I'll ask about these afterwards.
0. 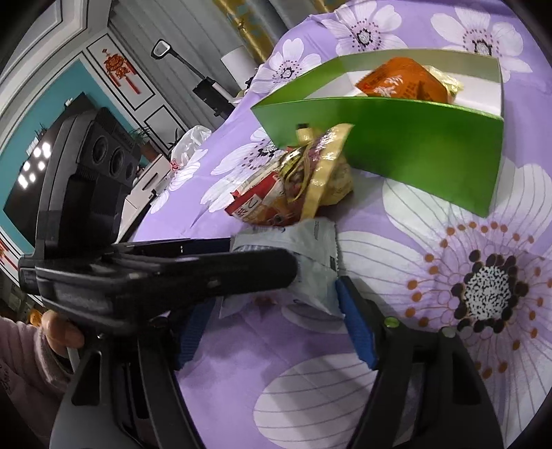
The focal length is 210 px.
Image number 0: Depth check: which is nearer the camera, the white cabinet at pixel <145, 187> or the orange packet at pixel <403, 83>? The orange packet.
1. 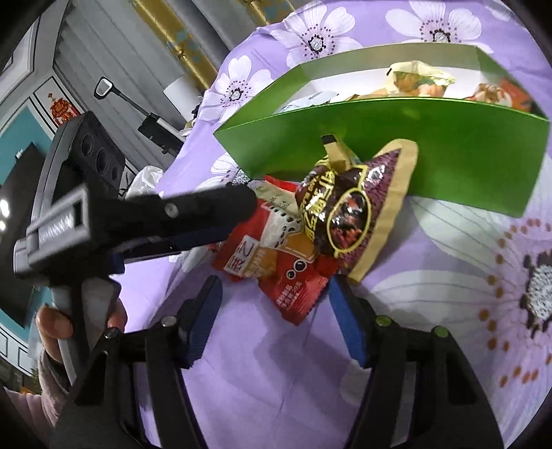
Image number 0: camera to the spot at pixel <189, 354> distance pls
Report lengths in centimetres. Looks like 7.1 cm.
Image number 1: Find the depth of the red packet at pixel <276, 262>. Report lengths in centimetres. It's roughly 13.0 cm from the lens.
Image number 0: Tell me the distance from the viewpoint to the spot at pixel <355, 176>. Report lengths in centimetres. Looks like 17.1 cm.
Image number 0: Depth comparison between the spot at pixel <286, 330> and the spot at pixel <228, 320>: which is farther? That would be the spot at pixel <228, 320>.
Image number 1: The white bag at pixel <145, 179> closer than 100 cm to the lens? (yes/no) yes
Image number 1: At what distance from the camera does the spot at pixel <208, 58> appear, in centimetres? The camera is 79.1 cm from the spot at pixel <208, 58>.
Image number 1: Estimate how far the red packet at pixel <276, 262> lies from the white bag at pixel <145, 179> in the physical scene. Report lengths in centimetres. I'd say 78.3 cm.
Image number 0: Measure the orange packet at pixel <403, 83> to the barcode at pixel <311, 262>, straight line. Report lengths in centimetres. About 12.7 cm.
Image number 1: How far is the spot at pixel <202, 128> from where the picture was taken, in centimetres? The camera is 50.1 cm from the spot at pixel <202, 128>.
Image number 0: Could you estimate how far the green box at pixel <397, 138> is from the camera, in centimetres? It's 11.2 cm away.
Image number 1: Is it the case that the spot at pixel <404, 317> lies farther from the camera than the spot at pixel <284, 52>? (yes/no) no
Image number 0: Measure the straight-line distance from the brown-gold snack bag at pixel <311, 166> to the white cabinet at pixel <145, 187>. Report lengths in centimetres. Around 214.9 cm, point to point.
